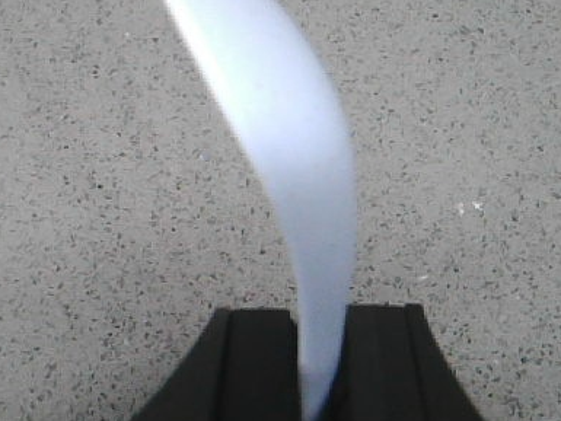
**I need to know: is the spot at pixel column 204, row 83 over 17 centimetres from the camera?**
Yes

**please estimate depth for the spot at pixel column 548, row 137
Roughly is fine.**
Approx. 34 centimetres

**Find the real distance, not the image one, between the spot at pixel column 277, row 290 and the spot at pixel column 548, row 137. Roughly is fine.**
Approx. 15 centimetres

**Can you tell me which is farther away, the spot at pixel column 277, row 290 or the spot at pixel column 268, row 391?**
The spot at pixel column 277, row 290

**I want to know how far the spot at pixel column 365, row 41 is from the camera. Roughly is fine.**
Approx. 36 centimetres

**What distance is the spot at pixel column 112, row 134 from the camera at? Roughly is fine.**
Approx. 35 centimetres

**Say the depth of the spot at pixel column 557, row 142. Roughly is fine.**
Approx. 34 centimetres

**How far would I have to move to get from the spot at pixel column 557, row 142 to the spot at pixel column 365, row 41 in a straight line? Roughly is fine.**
Approx. 11 centimetres

